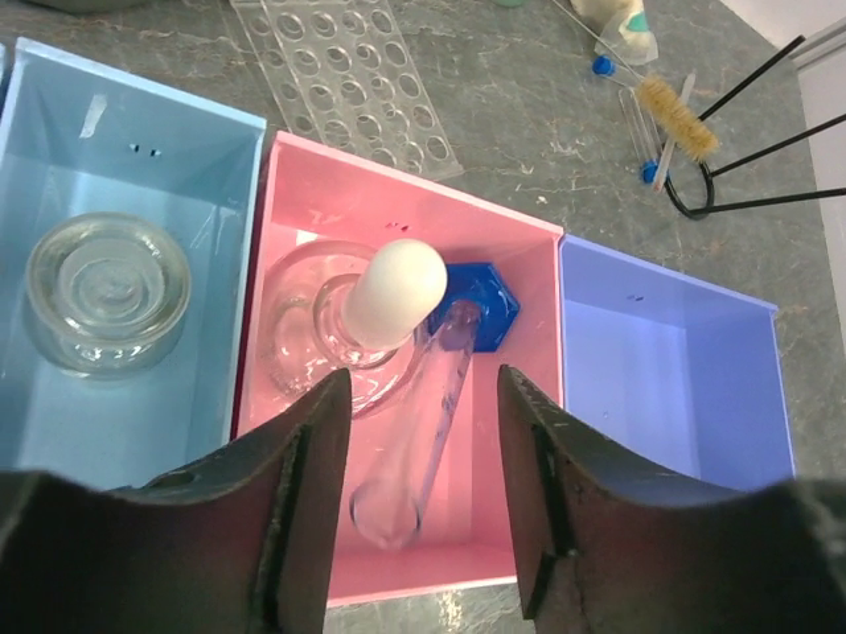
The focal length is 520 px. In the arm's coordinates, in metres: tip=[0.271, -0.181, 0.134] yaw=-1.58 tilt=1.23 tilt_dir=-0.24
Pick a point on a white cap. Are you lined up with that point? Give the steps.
White cap: pixel (401, 287)
Spot straight below the gripper: (290, 416)
Gap right in the image: about -0.002 m
Gap up in the image: about 0.032 m
Image right, in the arm's axes = (cos(yaw), sin(yaw)) = (cos(-1.58), sin(-1.58)) = (-0.009, -1.000)
Image up, in the arm's axes = (-sin(yaw), cos(yaw)) = (1.000, -0.009)
Move = gap right * image right + gap up * image up = -0.002 * (-0.009, -1.000) + 0.032 * (1.000, -0.009) = (0.032, 0.002) m
New position = tip + move = (0.271, -0.181) + (0.032, 0.002) = (0.303, -0.179) m
Length of the move = sqrt(0.032^2 + 0.002^2) = 0.032 m
Lined up (within 0.02 m)? 0.032 >= 0.02, so no
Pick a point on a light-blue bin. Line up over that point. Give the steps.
Light-blue bin: pixel (98, 138)
Spot straight below the gripper: (290, 416)
Gap right in the image: about -0.094 m
Gap up in the image: about 0.097 m
Image right, in the arm's axes = (cos(yaw), sin(yaw)) = (cos(-1.58), sin(-1.58)) = (-0.009, -1.000)
Image up, in the arm's axes = (-sin(yaw), cos(yaw)) = (1.000, -0.009)
Move = gap right * image right + gap up * image up = -0.094 * (-0.009, -1.000) + 0.097 * (1.000, -0.009) = (0.098, 0.093) m
New position = tip + move = (0.271, -0.181) + (0.098, 0.093) = (0.369, -0.088) m
Length of the move = sqrt(0.098^2 + 0.093^2) = 0.135 m
Lined up before moving (within 0.02 m)? 0.135 >= 0.02, so no
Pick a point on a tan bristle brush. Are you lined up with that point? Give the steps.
Tan bristle brush: pixel (680, 122)
Spot straight below the gripper: (290, 416)
Gap right in the image: about 0.311 m
Gap up in the image: about 0.263 m
Image right, in the arm's axes = (cos(yaw), sin(yaw)) = (cos(-1.58), sin(-1.58)) = (-0.009, -1.000)
Image up, in the arm's axes = (-sin(yaw), cos(yaw)) = (1.000, -0.009)
Move = gap right * image right + gap up * image up = 0.311 * (-0.009, -1.000) + 0.263 * (1.000, -0.009) = (0.260, -0.313) m
New position = tip + move = (0.271, -0.181) + (0.260, -0.313) = (0.531, -0.494) m
Length of the move = sqrt(0.260^2 + (-0.313)^2) = 0.407 m
Lined up (within 0.02 m)? 0.407 >= 0.02, so no
